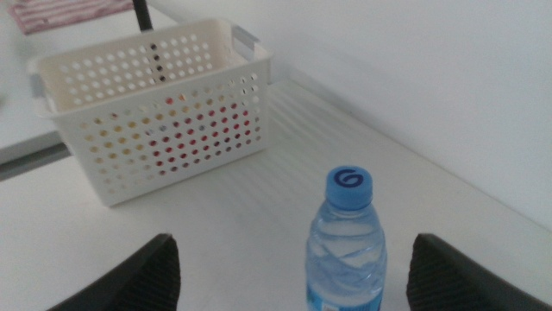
Prompt: Considering true physical size, which is larger: the basket at [153, 103] or the blue cap at [349, 178]? Format: JSON
Response: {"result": "basket"}

Prompt: Would you say the blue cap at [349, 178] is farther from the viewer than the basket at [153, 103], or closer to the viewer? Format: JSON
Response: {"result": "closer"}

Prompt: Depth check: is the basket at [153, 103] closer to or farther from the camera than the bottle at [346, 264] is? Answer closer or farther. Format: JSON
Response: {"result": "farther"}

Prompt: Going by the photo, to move the blue cap at [349, 178] to where the basket at [153, 103] is, would you go right or left? Format: JSON
Response: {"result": "left"}

Prompt: Along the horizontal axis of the image, is the bottle at [346, 264] left or right of the basket at [153, 103]? Format: JSON
Response: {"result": "right"}

